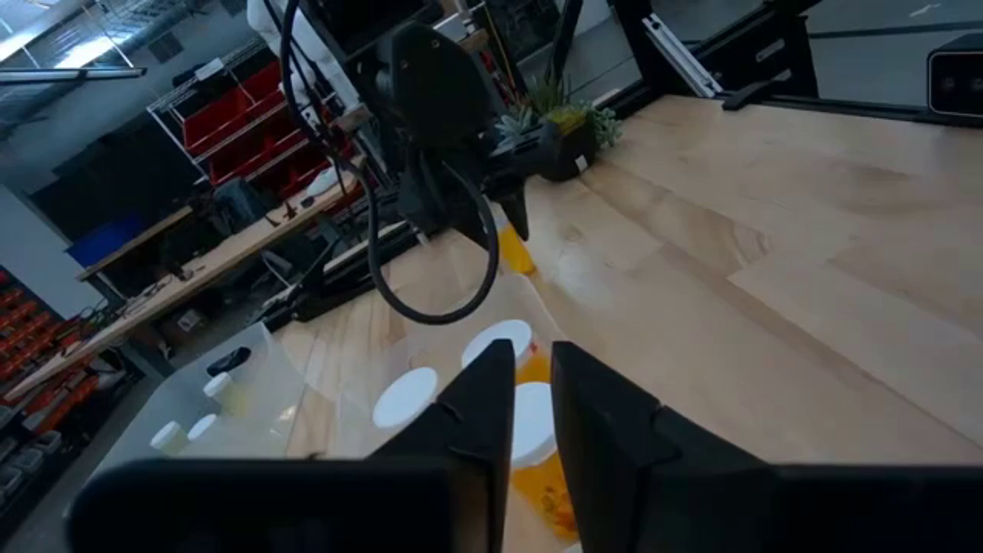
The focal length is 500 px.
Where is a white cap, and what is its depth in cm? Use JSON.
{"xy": [407, 397], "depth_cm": 29.1}
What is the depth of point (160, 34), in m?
3.946
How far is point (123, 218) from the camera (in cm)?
344.0
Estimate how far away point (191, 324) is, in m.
3.515
